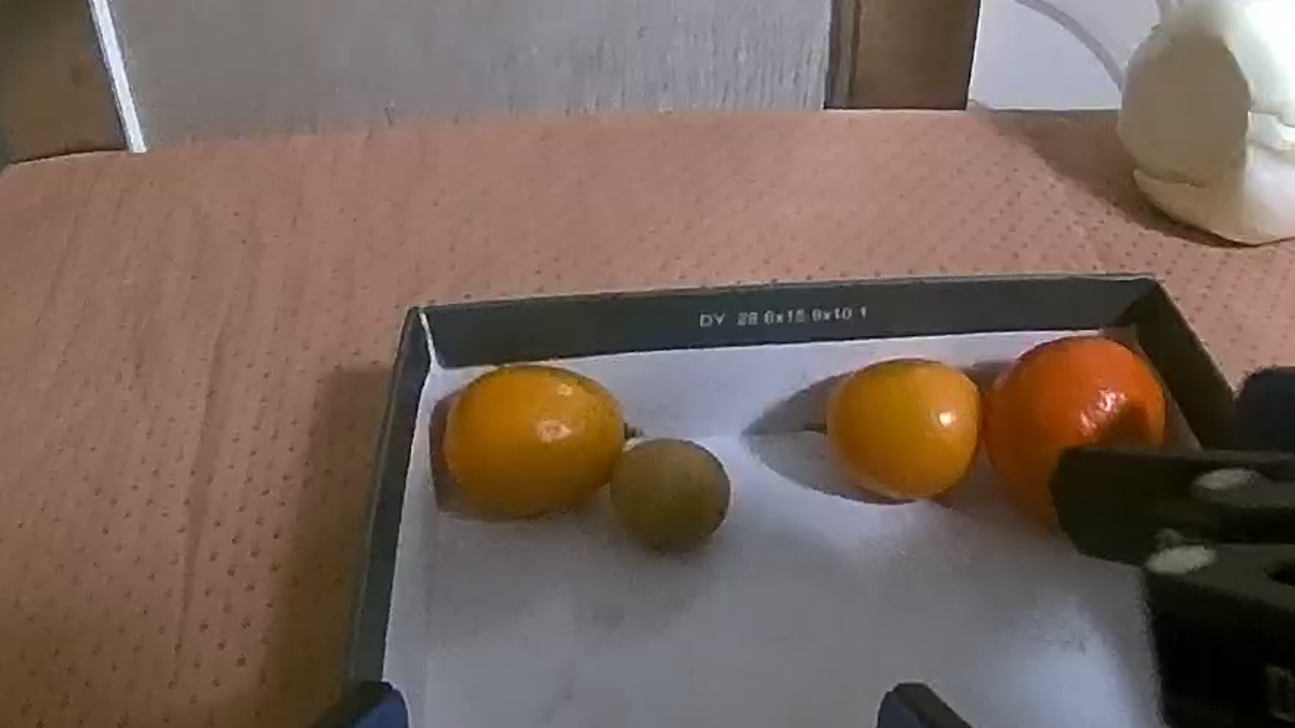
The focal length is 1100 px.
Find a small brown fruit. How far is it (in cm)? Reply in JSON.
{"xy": [670, 492], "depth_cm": 22.3}
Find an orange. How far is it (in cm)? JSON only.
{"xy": [530, 441], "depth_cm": 22.3}
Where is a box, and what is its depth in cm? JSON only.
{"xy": [1182, 350], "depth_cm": 22.4}
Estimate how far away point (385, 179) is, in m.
0.346
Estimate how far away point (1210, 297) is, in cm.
29.9
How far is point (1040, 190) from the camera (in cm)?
33.9
